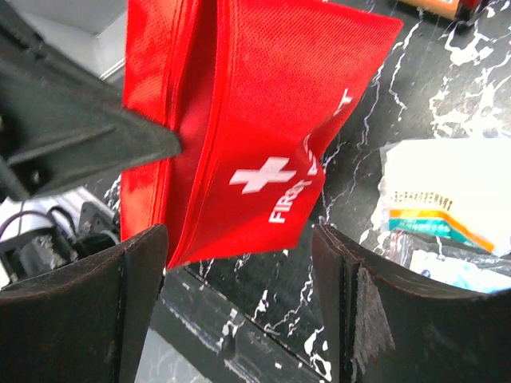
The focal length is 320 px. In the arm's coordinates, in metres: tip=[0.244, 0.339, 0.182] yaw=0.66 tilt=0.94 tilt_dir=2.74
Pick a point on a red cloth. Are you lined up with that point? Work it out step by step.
Red cloth: pixel (256, 81)
Spot straight below the gripper: (317, 206)
Error right in the picture ≈ 0.012 m, ignoring height (the point only appears left of the landing spot because of the viewpoint)
Error up in the picture ≈ 0.065 m
Picture right, in the arm's axes = (cos(yaw), sin(yaw)) = (cos(0.66), sin(0.66)) = (0.790, 0.613)
Picture up, in the arm's axes = (-sin(yaw), cos(yaw)) = (-0.613, 0.790)
Move = error right × picture right + error up × picture up = 0.012 × (0.790, 0.613) + 0.065 × (-0.613, 0.790) = (-0.030, 0.059) m
New position = tip + move = (0.244, 0.339) + (-0.030, 0.059) = (0.214, 0.398) m
Length of the move = √((-0.030)² + 0.059²) = 0.066 m
Lined up (within 0.02 m)? 0.066 ≥ 0.02, so no
